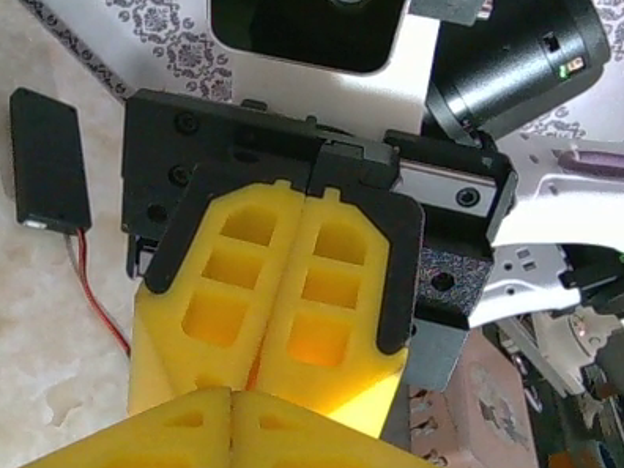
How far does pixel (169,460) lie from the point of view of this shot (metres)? 0.072
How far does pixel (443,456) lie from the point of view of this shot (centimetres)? 78.7
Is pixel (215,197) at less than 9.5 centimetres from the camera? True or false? false
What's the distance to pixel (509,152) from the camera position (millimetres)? 340
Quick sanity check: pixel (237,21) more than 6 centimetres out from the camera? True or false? true
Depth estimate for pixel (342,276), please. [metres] 0.126
